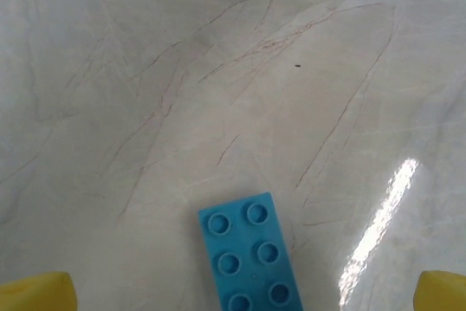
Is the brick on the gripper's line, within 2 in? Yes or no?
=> Yes.
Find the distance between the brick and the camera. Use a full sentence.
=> From where the picture was taken, the brick is about 5.3 in away.
